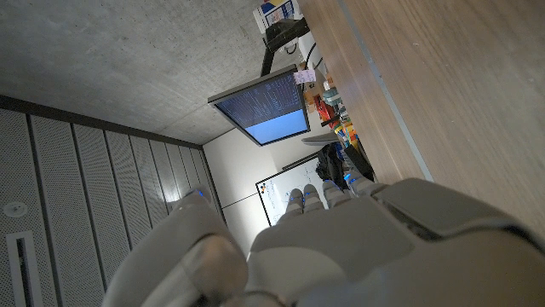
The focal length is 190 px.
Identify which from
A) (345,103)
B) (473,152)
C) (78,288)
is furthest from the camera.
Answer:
(78,288)

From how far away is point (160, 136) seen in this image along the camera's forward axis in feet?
6.66

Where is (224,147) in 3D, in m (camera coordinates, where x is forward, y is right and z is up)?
(2.610, -0.678, 0.201)

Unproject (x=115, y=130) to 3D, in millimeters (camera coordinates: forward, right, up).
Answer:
(1578, -1321, 252)

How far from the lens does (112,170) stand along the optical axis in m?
1.44

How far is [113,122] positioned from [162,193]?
26.49 inches

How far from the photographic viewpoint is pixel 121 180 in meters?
1.47

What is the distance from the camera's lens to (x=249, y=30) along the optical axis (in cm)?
129.0

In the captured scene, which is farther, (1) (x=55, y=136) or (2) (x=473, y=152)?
(1) (x=55, y=136)

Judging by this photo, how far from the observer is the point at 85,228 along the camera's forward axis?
3.805 feet

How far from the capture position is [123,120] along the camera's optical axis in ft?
5.25

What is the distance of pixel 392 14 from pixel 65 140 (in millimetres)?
1793

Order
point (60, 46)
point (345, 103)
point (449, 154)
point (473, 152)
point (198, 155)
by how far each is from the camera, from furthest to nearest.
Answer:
point (198, 155), point (60, 46), point (345, 103), point (449, 154), point (473, 152)

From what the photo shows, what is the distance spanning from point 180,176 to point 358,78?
210.7 centimetres

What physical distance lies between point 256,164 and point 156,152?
1.12 m

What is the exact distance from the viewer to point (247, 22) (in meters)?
1.23

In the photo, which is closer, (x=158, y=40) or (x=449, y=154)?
(x=449, y=154)

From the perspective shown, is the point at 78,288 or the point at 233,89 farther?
the point at 78,288

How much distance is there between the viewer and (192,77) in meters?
1.46

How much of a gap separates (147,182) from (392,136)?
75.31 inches

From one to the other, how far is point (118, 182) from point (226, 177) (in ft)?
4.07

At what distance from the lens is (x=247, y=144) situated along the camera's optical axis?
252.6 centimetres

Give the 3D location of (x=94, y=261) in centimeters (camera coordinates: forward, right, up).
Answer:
(114.1, -107.9, -54.7)
